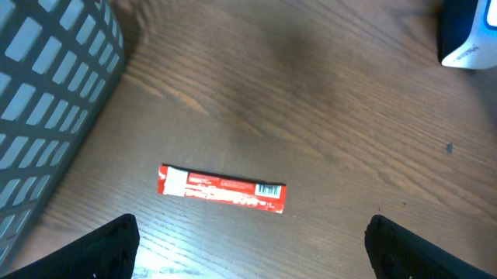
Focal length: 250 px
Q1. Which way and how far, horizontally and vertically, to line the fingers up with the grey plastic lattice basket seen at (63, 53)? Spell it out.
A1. left by one hundred forty-six millimetres; up by forty-seven millimetres

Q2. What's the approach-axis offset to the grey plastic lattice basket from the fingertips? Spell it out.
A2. one hundred thirty-three millimetres

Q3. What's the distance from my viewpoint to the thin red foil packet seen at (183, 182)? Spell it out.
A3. three hundred twelve millimetres

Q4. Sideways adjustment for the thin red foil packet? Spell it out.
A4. left by eighty-two millimetres

